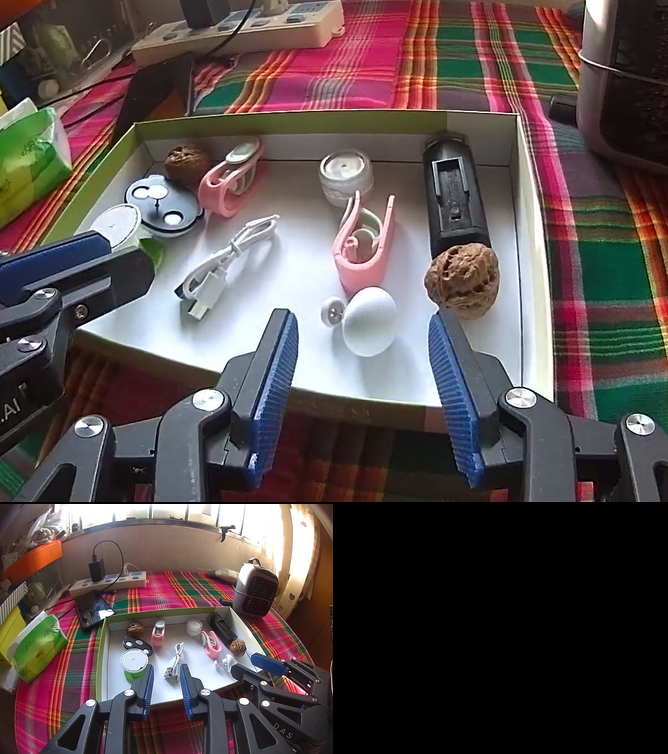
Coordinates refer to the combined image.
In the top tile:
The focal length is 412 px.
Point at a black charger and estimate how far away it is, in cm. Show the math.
Position in the image: (455, 194)
Endpoints: (426, 198), (478, 188)
Apparent size = sqrt((478 - 426)^2 + (198 - 188)^2) = 53 px
Physical size ≈ 2.5 cm
Depth = focal length * physical size / apparent size = 412 * 2.5 / 53 = 19.4 cm
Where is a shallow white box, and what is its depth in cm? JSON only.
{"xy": [535, 236], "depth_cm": 14.3}
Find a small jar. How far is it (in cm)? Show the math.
Position in the image: (345, 173)
Endpoints: (320, 184), (372, 173)
Apparent size = sqrt((372 - 320)^2 + (184 - 173)^2) = 53 px
Physical size ≈ 2.6 cm
Depth = focal length * physical size / apparent size = 412 * 2.6 / 53 = 20.2 cm
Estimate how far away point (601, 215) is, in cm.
18.7
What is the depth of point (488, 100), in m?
0.265
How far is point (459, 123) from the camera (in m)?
0.203
